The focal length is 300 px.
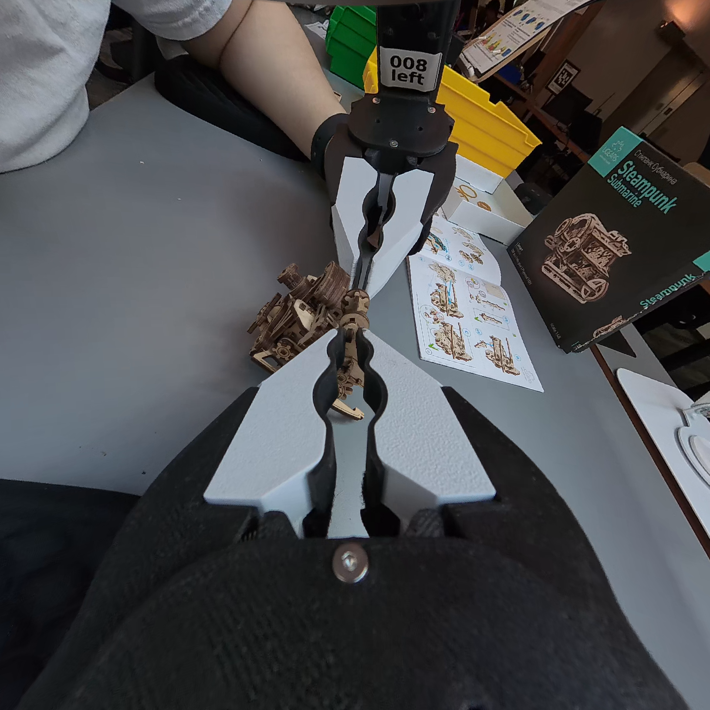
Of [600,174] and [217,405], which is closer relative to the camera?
[217,405]

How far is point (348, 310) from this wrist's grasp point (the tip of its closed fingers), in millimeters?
11

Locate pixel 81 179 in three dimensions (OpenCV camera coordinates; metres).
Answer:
(-0.193, -0.124, 0.211)

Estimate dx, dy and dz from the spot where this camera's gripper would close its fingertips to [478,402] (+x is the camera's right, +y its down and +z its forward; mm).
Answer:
(104, 53, 95)

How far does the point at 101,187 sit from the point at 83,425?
0.18 metres

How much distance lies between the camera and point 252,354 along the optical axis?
16.9 centimetres

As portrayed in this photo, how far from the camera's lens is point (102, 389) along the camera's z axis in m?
0.15

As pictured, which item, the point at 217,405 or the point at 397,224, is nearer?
the point at 217,405

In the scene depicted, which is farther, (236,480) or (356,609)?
(236,480)

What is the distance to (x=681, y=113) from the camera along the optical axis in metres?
4.70

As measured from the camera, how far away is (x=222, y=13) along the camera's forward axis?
27.5 centimetres

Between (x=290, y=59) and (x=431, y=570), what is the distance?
430 millimetres

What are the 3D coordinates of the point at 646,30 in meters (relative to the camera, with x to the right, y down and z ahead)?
(4.333, -4.821, 4.421)

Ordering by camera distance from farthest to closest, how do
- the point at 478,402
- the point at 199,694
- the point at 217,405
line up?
the point at 478,402, the point at 217,405, the point at 199,694

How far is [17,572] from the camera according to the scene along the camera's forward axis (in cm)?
9.4

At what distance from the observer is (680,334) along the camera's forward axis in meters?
2.92

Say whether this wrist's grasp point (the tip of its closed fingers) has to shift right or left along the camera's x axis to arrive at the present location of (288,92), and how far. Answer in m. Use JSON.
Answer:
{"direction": "left", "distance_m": 0.067}

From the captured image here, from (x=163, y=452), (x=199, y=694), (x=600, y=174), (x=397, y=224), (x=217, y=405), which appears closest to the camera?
(x=199, y=694)

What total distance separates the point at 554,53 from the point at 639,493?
5.63 metres

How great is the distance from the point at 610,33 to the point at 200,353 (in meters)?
7.16

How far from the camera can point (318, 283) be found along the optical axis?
0.502ft

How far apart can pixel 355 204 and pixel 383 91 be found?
0.318 feet

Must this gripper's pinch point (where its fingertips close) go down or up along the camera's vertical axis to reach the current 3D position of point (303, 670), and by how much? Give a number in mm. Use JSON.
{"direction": "down", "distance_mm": 55}

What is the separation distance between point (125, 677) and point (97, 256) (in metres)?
0.22

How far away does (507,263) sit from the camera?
17.02 inches

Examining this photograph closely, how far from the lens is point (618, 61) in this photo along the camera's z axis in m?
4.57

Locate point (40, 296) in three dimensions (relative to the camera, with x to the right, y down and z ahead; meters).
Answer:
(-0.167, -0.031, 0.158)
